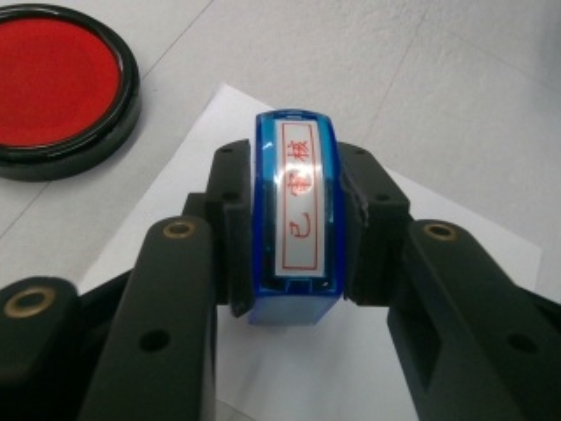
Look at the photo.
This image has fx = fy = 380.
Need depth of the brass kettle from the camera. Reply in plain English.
There isn't a brass kettle in this view.
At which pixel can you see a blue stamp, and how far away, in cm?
(295, 218), 9.1 cm
